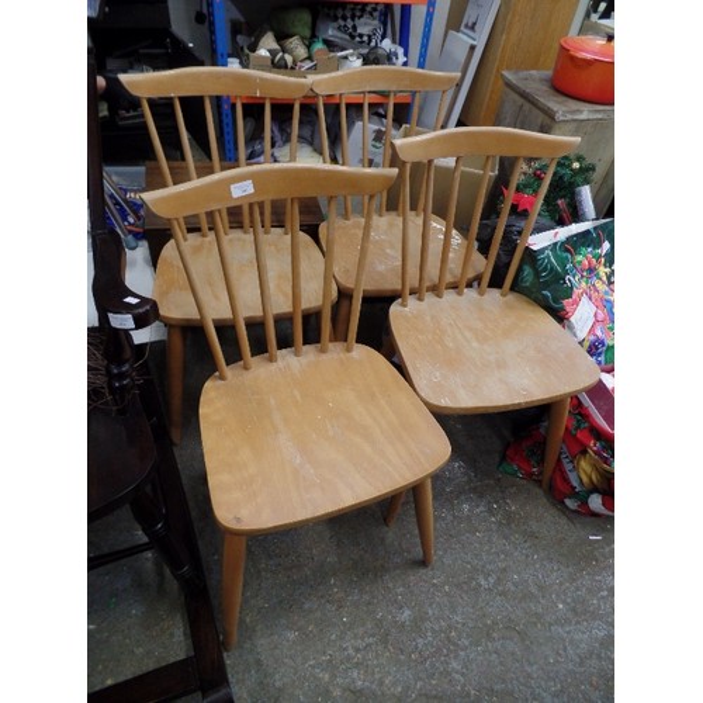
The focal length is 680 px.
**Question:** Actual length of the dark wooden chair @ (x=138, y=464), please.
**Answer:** About 1.02 meters

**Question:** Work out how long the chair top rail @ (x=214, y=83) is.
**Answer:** About 0.39 meters

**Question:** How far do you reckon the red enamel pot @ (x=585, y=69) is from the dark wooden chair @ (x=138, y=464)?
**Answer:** About 1.51 meters

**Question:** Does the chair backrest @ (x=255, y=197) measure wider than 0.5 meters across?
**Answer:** No

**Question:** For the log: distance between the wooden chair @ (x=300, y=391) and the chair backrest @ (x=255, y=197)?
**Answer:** About 0.35 meters

